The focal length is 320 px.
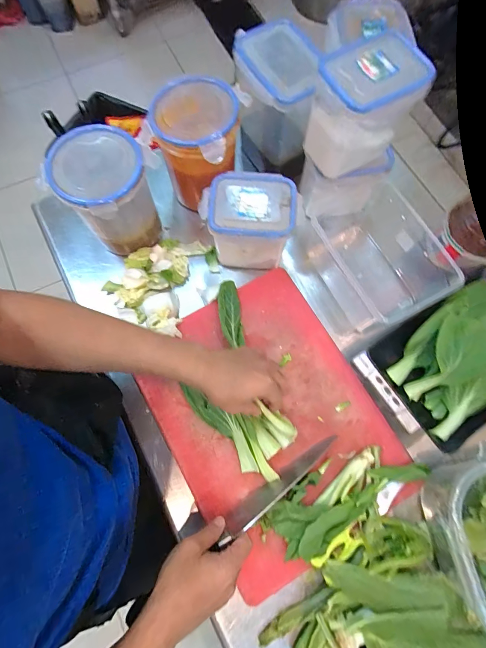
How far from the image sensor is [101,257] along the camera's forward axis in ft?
1.945

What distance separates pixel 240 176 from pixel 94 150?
20.6cm

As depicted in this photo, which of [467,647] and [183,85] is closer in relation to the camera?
[467,647]

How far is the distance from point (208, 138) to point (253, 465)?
0.463 metres

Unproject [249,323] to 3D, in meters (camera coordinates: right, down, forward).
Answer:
(0.011, 0.000, 0.528)

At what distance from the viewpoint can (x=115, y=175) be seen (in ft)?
1.458

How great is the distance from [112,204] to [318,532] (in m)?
0.519

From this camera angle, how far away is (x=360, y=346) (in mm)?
528

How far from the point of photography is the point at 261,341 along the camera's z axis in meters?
0.526

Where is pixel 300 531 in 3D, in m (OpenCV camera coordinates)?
(0.075, 0.273, 0.427)

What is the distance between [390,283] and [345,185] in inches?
8.51

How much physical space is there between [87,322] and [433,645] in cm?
53.3

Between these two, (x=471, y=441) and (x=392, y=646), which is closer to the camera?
(x=392, y=646)

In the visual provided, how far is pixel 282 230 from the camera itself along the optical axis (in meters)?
0.460

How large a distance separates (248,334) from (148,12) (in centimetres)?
219.9

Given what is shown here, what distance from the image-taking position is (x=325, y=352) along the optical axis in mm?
519

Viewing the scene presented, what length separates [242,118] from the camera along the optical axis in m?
0.600

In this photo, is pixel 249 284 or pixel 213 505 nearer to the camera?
pixel 213 505

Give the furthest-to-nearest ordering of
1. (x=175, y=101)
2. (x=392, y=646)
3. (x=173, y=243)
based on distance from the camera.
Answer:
(x=173, y=243), (x=175, y=101), (x=392, y=646)

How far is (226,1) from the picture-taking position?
6.539ft

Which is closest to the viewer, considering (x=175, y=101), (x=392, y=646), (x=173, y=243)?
(x=392, y=646)

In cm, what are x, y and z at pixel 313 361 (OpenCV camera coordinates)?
(11.2, 5.9, 51.5)

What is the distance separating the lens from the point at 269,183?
1.553 ft
